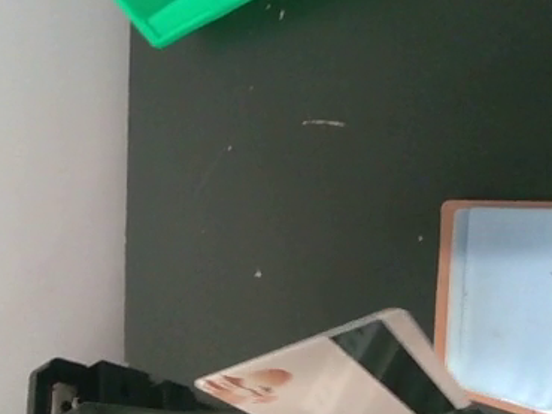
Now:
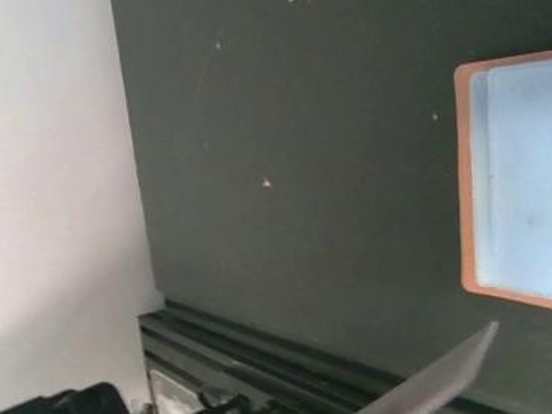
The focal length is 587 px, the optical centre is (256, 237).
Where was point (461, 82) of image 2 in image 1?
[447, 214]
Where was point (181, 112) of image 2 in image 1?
[182, 199]
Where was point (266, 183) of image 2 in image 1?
[257, 273]
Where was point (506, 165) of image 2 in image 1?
[478, 286]
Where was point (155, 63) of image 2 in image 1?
[164, 152]
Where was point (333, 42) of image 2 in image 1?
[338, 164]
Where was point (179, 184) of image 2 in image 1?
[168, 264]
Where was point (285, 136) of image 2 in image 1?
[282, 235]
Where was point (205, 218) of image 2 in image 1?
[189, 299]
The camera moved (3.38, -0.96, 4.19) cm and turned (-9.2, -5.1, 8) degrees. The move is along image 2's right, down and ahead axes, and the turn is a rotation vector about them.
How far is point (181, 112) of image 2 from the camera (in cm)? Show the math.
Match in image 1: (182, 199)
Lens distortion: small
Without the rotation = (182, 199) rotated by (9.2, 5.1, -8) degrees = (222, 111)
Parallax in x = 222 - 181 = 41 px
Pixels from centre = 222 - 256 = -34 px
Depth = (focal length × move right - pixels from centre × move ahead) / parallax = (587 × 3.38 - (-34) × 4.19) / 41 = (1984.06 - (-142.46)) / 41 = 2126.52 / 41 = 51.9 cm
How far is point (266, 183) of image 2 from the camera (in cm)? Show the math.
Match in image 1: (257, 273)
Lens distortion: small
Without the rotation = (257, 273) rotated by (9.2, 5.1, -8) degrees = (308, 175)
Parallax in x = 308 - 266 = 42 px
Pixels from centre = 308 - 256 = 52 px
Depth = (focal length × move right - pixels from centre × move ahead) / parallax = (587 × 3.38 - 52 × 4.19) / 42 = (1984.06 - 217.88) / 42 = 1766.18 / 42 = 42.1 cm
